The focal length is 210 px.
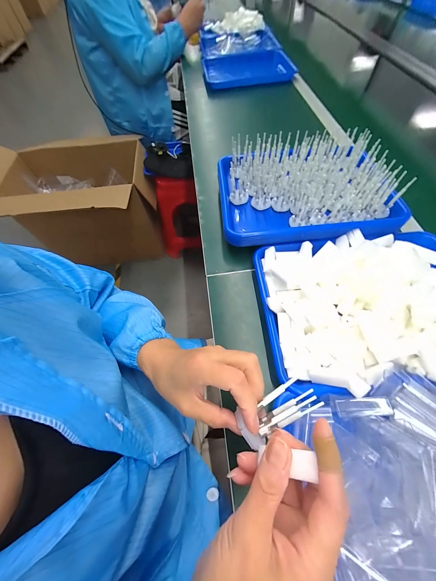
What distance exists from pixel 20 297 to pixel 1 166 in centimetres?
133.0

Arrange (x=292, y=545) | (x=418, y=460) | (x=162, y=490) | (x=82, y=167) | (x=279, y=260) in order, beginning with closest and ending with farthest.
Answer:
(x=292, y=545), (x=418, y=460), (x=162, y=490), (x=279, y=260), (x=82, y=167)

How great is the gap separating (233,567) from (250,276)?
13.05 inches

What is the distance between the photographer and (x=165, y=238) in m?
1.25

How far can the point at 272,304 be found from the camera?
330 millimetres

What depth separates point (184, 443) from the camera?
0.29 meters

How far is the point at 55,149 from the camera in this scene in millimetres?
1034

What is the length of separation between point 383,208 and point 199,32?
4.030 ft

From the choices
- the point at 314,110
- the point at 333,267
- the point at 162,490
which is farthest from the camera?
the point at 314,110

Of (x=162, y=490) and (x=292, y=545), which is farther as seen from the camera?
(x=162, y=490)

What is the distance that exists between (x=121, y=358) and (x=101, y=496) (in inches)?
5.08

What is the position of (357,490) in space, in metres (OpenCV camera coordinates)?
(0.146, 0.211, 0.225)

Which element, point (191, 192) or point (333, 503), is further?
point (191, 192)

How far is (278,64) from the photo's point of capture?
0.89m

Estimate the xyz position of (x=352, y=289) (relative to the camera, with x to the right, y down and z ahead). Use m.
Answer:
(0.194, -0.002, 0.309)

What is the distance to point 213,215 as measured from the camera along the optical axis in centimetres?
51.1

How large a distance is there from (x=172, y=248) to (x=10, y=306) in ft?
3.76

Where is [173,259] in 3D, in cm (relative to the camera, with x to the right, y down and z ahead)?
(-27.4, -19.2, 131.5)

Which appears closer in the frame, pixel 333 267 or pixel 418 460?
pixel 418 460

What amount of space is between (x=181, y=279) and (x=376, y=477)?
121.2 centimetres

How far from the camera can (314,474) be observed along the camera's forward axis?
15.1 centimetres

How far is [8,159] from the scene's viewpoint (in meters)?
0.99

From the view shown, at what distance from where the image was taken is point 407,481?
0.21m
